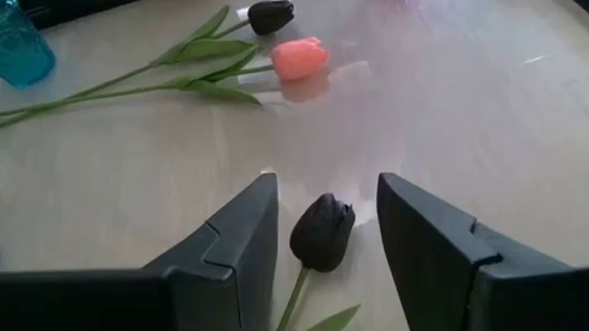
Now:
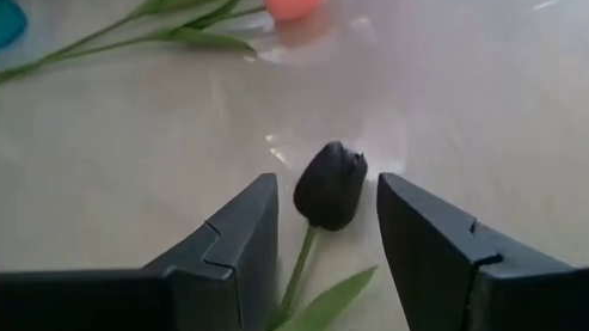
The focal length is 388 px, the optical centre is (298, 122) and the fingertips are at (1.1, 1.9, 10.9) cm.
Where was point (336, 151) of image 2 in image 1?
[328, 202]
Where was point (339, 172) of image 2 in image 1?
[330, 222]
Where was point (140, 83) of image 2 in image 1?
[155, 126]
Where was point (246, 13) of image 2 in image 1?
[256, 71]
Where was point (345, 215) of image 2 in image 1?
[334, 260]
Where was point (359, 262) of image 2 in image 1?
[344, 301]
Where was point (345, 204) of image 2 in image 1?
[334, 251]
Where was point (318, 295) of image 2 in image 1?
[307, 329]
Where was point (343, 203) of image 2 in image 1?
[332, 250]
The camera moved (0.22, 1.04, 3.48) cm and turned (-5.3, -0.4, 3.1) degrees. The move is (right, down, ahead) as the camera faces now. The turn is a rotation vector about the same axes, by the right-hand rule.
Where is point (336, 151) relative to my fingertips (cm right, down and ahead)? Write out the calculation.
Same point in image 1: (328, 202)
Lens distortion: small, but the parallax is too slight for a reliable depth
Depth by eye ≈ 21.1 cm
Right of the camera = (x - centre x) · depth / focal length = (336 - 298) · 21.1 / 388 = 2.1 cm
Down from the camera = (y - centre y) · depth / focal length = (151 - 122) · 21.1 / 388 = 1.6 cm
Offset = (right, down, depth) - fingertips = (2.1, 1.6, 21.1) - (1.1, 1.9, 10.9) = (1.0, -0.3, 10.2) cm
Between the fingers? no
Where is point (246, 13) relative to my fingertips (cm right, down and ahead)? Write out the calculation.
Same point in image 1: (256, 71)
Lens distortion: small
Without the rotation = (256, 71) rotated by (5.3, 0.4, -3.1) degrees = (254, 36)
Parallax in y = 36 - 13 = 23 px
Pixels from centre = 36 - 122 = -86 px
Depth = (focal length · move down - pixels from centre · move ahead) / parallax = (388 · 1.04 - (-86) · 3.48) / 23 = (403.52 - (-299.28)) / 23 = 702.8 / 23 = 30.6 cm
Right of the camera = (x - centre x) · depth / focal length = (246 - 298) · 30.6 / 388 = -4.1 cm
Down from the camera = (y - centre y) · depth / focal length = (13 - 122) · 30.6 / 388 = -8.6 cm
Offset = (right, down, depth) - fingertips = (-4.1, -8.6, 30.6) - (1.1, 1.9, 10.9) = (-5.2, -10.5, 19.7) cm
Between the fingers? no
